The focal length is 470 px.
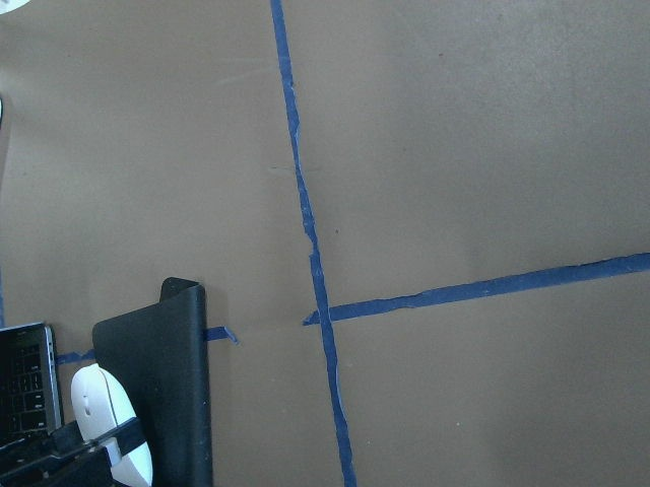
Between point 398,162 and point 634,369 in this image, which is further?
point 398,162

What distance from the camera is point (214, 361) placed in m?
0.380

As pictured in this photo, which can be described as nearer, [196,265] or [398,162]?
[398,162]

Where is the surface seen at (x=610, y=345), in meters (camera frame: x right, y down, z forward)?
(0.158, 0.058, 0.260)

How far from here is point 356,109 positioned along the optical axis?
33.9cm

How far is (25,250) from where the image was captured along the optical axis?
50.2cm

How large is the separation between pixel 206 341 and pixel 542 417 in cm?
25.0

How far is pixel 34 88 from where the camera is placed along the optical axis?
51.4 centimetres

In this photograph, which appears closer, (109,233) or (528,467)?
(528,467)

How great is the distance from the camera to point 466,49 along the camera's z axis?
0.306 meters

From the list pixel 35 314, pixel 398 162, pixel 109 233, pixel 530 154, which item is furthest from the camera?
pixel 35 314

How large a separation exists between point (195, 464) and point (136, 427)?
5.4 centimetres

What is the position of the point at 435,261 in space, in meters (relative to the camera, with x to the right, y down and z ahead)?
(0.071, 0.013, 0.307)

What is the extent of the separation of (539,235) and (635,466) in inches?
5.28

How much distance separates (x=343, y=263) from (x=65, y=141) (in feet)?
1.114

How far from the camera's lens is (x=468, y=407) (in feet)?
0.957

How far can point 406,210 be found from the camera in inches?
12.51

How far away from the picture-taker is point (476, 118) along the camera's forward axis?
0.301 metres

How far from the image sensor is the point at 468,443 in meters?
0.290

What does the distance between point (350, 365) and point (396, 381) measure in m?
0.034

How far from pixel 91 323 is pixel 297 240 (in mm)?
237

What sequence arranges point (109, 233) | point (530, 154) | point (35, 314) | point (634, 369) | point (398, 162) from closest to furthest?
point (634, 369) < point (530, 154) < point (398, 162) < point (109, 233) < point (35, 314)

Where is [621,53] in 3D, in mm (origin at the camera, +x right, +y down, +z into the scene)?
(168, -108, 267)
